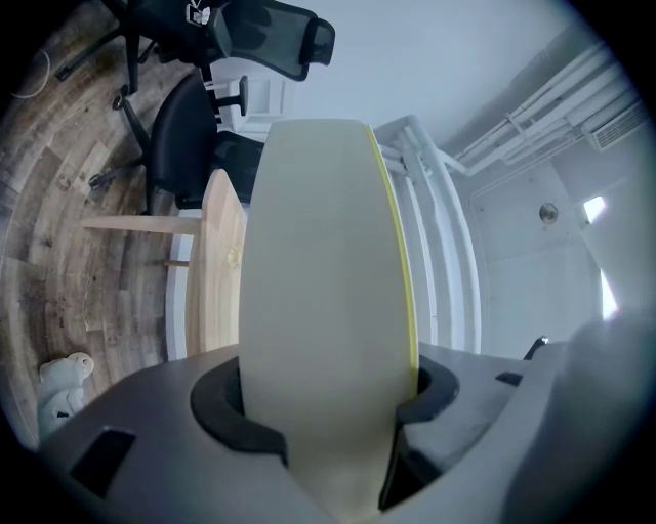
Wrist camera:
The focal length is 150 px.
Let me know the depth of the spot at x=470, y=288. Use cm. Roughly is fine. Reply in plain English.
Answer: The spot at x=470, y=288 has a depth from the camera of 79 cm.
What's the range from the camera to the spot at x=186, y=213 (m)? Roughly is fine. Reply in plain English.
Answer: From the viewpoint of this photo, the spot at x=186, y=213 is 0.94 m away.
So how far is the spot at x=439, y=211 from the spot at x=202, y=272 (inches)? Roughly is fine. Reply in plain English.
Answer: The spot at x=202, y=272 lies at a distance from the spot at x=439, y=211 of about 60 in.
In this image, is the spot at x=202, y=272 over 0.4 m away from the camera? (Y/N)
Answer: N
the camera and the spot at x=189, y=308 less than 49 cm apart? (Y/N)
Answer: Y
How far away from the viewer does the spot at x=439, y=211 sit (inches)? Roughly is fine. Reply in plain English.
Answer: The spot at x=439, y=211 has a depth from the camera of 43 in.
